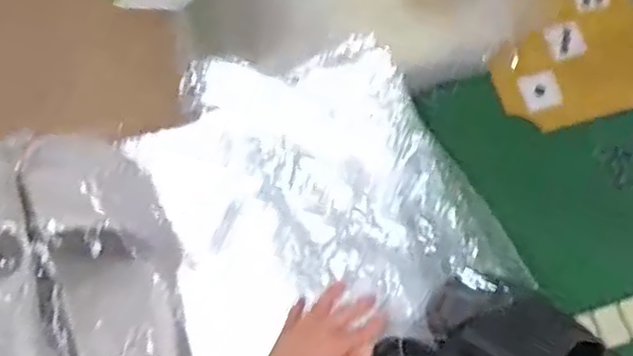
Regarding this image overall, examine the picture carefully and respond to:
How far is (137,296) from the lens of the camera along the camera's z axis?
0.690 meters

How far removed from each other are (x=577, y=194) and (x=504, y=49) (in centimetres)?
19.1

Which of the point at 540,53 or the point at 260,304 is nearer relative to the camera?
the point at 260,304

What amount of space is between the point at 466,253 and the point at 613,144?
231 millimetres

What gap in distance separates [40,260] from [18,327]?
5.8 cm

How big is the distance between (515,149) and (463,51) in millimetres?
130

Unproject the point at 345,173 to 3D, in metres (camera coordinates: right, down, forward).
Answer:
(0.031, -0.005, 0.725)

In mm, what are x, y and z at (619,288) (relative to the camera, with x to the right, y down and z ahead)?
(319, 117, 710)

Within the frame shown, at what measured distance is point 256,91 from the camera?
30.43 inches

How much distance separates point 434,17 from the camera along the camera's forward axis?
30.49 inches

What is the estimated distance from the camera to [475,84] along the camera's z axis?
0.799 m

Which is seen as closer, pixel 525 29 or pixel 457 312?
pixel 457 312

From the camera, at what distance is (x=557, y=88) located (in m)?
0.797

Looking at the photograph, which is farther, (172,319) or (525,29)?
(525,29)

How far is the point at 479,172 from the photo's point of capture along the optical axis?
775 millimetres

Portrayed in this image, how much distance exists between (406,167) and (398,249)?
0.089m

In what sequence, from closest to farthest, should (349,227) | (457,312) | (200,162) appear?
(457,312), (349,227), (200,162)

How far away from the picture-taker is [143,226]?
711 mm

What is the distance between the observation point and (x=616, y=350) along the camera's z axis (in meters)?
0.693

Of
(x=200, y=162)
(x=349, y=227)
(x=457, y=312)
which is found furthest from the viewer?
(x=200, y=162)

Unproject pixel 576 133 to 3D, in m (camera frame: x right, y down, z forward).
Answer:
(0.303, -0.051, 0.784)

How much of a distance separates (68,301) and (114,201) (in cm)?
9.5

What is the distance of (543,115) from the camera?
0.790 m
